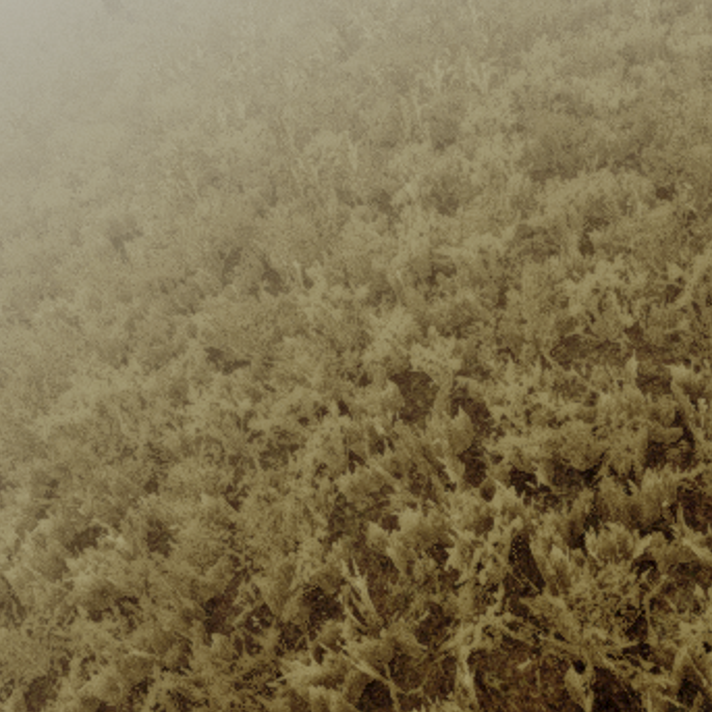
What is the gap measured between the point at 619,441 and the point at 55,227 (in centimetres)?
734

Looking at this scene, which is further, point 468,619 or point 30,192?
point 30,192

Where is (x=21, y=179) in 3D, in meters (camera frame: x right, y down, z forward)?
(-5.38, -2.87, 10.30)

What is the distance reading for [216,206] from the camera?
7242 mm

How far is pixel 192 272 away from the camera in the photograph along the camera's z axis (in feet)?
22.1

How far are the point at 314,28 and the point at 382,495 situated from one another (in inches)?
340

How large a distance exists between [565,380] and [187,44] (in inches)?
407

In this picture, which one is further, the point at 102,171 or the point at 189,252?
the point at 102,171

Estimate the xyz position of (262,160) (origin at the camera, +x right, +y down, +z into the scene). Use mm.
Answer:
(-1134, -2383, 7741)

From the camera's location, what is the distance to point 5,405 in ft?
17.9

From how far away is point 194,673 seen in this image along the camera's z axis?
4185mm

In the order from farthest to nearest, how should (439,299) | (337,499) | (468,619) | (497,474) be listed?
(439,299), (337,499), (497,474), (468,619)

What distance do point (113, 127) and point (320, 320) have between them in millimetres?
6898

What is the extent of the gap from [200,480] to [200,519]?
251 millimetres

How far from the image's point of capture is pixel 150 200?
784cm

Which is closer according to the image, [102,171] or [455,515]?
[455,515]

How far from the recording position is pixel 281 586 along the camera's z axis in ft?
13.6

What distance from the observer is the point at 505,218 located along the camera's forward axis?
5.13 meters

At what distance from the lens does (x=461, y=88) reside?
22.9 ft

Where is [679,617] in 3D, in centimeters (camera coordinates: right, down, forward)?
(155, 121, 343)

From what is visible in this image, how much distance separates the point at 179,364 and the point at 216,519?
148 centimetres

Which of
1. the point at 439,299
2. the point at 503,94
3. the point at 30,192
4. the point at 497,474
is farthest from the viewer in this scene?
the point at 30,192

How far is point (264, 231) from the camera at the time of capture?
6.29 m
